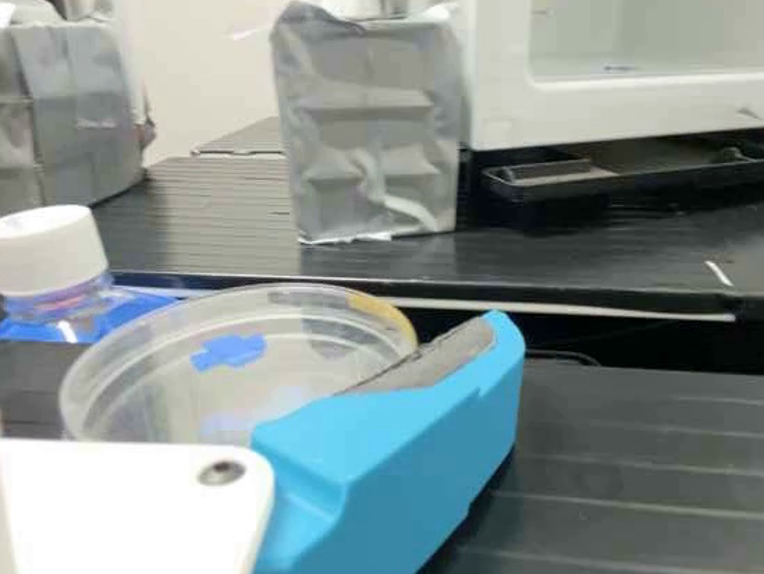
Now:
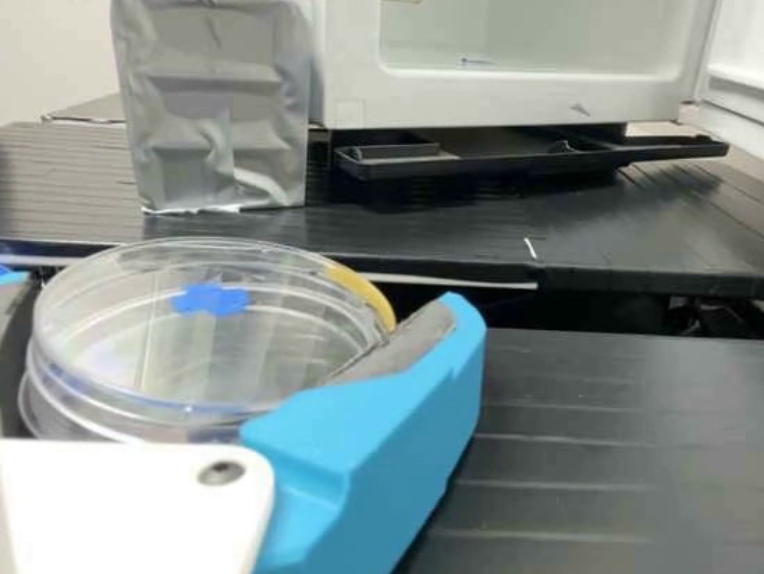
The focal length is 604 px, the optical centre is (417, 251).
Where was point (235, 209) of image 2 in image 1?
[387, 237]
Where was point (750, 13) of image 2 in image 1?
out of view
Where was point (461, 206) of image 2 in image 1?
[621, 226]
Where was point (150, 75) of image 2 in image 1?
[308, 108]
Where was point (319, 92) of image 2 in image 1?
[467, 113]
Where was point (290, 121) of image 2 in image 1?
[440, 146]
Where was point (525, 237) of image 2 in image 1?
[707, 260]
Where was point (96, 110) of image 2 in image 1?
[235, 142]
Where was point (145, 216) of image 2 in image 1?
[301, 247]
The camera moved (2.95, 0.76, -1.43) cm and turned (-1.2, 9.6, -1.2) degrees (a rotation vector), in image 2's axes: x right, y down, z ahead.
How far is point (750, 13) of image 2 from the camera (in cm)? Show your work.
In image 1: out of view, so can't triangulate
Depth by eye ≈ 40.4 cm
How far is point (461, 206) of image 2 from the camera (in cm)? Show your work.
In image 1: (621, 226)
Lens distortion: small
Corrected for the turn = (621, 226) rotated by (1.2, -9.6, 1.2) degrees = (514, 218)
Parallax in x = 514 - 461 = 53 px
Pixels from centre = 514 - 417 = 97 px
Depth = (focal length × move right - pixels from centre × move ahead) / parallax = (604 × 2.95 - 97 × (-1.43)) / 53 = (1781.8 - (-138.71)) / 53 = 1920.51 / 53 = 36.2 cm
